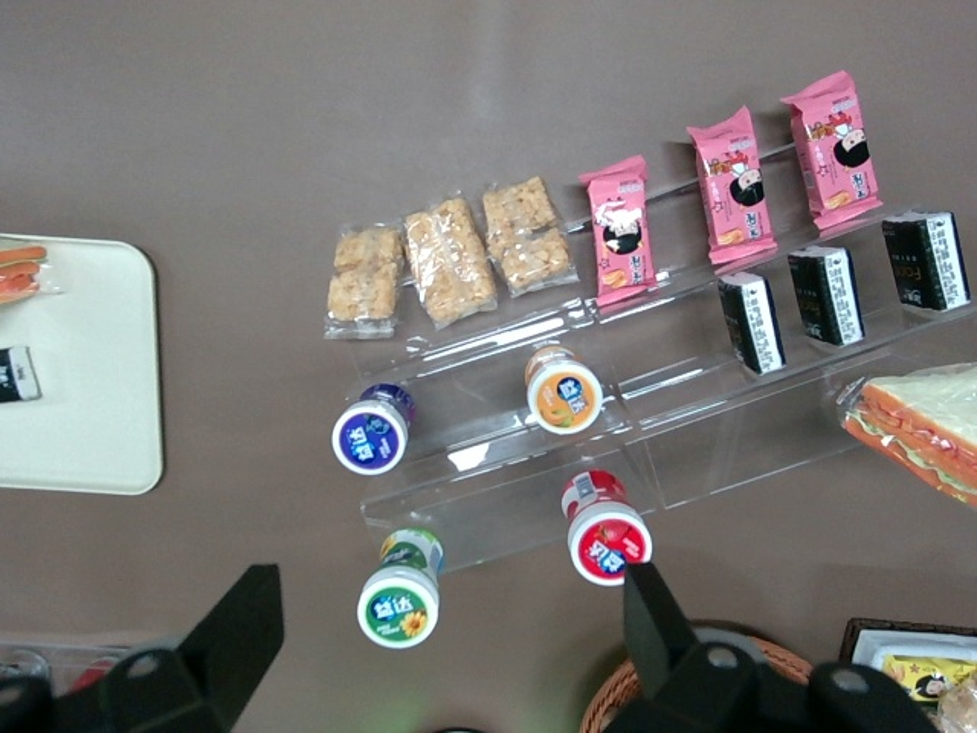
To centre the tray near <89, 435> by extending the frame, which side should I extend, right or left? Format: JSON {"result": "left"}
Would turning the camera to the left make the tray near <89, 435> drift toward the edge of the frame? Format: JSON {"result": "no"}
